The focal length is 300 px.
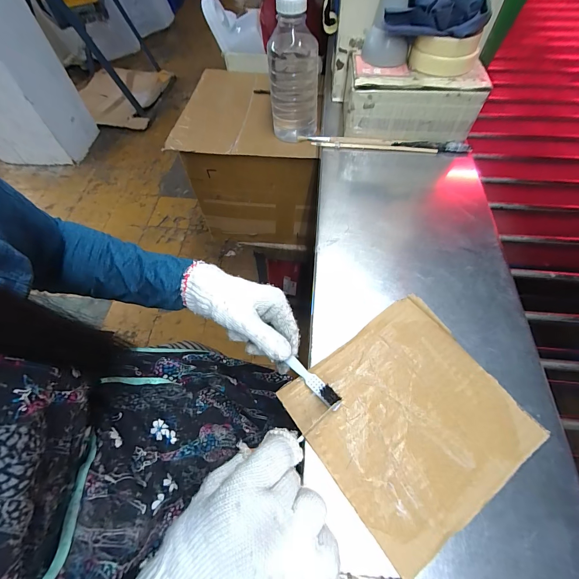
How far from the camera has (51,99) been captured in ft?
5.110

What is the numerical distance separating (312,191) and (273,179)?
0.092m

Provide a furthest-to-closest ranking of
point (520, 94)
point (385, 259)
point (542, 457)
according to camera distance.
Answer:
point (520, 94) → point (385, 259) → point (542, 457)

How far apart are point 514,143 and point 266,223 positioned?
0.549 meters

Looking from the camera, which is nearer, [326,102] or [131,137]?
[326,102]

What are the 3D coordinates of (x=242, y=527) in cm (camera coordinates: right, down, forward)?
(-2.6, 13.2, 16.7)

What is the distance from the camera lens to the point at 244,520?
16.8 cm

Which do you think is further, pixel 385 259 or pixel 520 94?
pixel 520 94

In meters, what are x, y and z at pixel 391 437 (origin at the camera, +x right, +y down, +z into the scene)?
(0.090, 0.131, 0.266)

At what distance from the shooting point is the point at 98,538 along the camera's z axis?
0.219 meters

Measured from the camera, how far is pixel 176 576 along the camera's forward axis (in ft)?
0.565

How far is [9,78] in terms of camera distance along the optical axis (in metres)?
1.364

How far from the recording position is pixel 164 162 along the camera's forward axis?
188.1cm

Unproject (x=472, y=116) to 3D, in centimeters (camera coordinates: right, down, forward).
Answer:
(27.2, -25.7, 44.8)

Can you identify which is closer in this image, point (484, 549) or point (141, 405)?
point (484, 549)

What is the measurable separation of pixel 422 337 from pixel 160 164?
6.626 feet

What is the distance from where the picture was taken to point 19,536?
6.05 inches

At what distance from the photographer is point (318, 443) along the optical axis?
10.51 inches

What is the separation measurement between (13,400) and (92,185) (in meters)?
1.901

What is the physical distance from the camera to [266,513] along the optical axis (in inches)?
6.95

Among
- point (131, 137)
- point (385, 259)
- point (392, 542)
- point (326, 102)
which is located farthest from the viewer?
point (131, 137)

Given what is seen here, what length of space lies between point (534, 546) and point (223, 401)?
315 millimetres

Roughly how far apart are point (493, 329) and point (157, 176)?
1.980m
